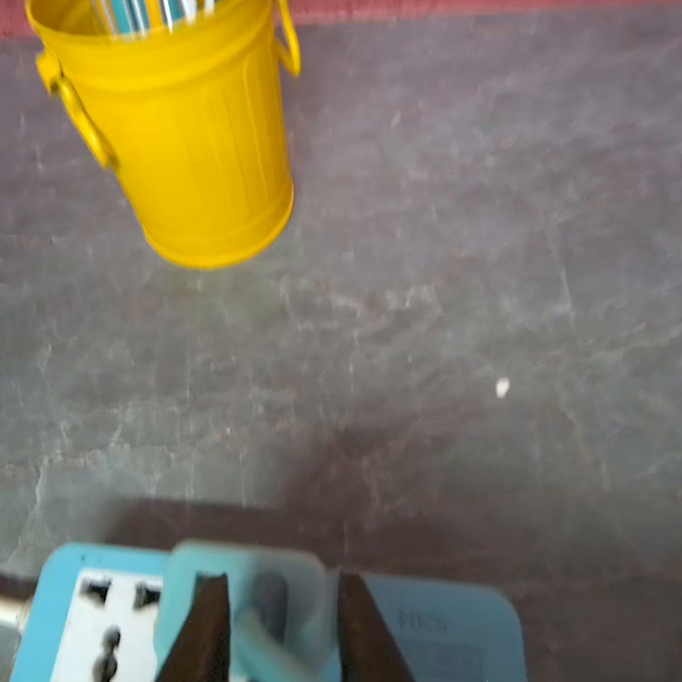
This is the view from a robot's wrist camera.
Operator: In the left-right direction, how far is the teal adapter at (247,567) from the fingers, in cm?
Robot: Roughly 1.0 centimetres to the left for the teal adapter at (247,567).
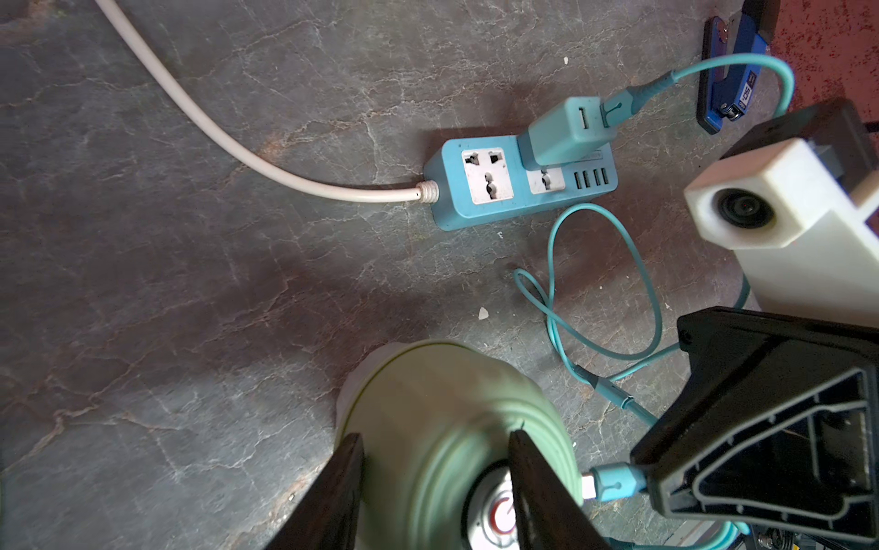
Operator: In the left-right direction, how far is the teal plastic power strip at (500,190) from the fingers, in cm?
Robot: Roughly 4.3 centimetres to the right for the teal plastic power strip at (500,190).
